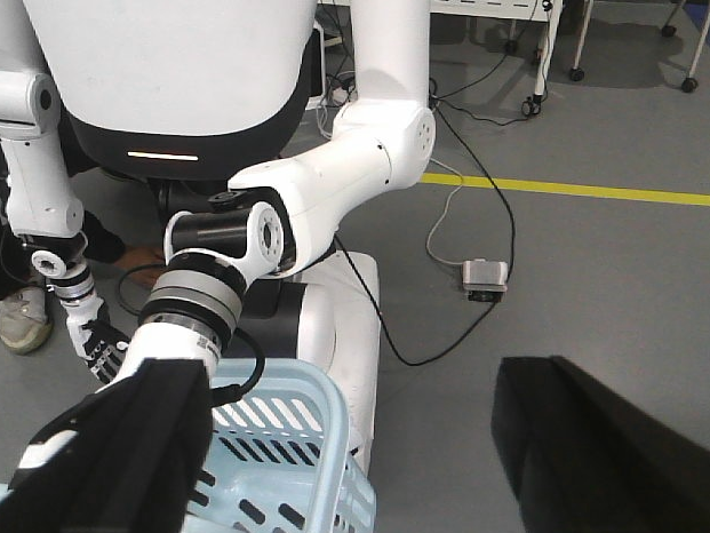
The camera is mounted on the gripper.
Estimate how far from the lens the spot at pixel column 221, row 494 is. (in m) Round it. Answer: I'd say 0.59 m.
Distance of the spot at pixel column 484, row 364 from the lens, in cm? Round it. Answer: Close to 139 cm.
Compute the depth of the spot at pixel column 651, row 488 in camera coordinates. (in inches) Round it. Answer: 3 in from the camera.
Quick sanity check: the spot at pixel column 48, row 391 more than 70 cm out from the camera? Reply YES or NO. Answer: YES.
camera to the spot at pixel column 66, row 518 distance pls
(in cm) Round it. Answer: Depth: 8 cm.
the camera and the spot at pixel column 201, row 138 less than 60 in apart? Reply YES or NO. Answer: YES.
